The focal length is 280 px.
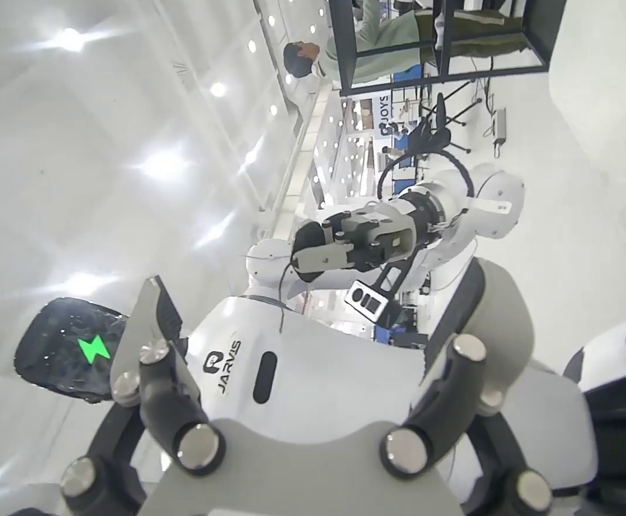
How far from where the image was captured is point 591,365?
0.721m

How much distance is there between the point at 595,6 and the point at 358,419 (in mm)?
585

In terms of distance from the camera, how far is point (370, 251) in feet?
0.852

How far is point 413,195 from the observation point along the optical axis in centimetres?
30.9

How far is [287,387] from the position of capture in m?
0.397

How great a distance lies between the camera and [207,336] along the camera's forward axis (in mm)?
435

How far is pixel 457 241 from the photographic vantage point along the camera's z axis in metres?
0.354

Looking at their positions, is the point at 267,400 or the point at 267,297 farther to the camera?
the point at 267,297

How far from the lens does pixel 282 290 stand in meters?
0.541

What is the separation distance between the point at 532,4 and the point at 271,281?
133.9 cm

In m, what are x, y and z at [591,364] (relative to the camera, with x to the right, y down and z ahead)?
(0.734, 0.282, 0.722)

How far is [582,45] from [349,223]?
0.379m

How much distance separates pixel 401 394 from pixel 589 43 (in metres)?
0.506

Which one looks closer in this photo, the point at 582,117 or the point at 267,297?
the point at 582,117

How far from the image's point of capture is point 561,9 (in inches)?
29.70

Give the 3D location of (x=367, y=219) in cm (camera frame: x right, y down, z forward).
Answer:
(5.5, -3.7, 27.0)

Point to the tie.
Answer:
[282,289]

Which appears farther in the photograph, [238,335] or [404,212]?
[238,335]
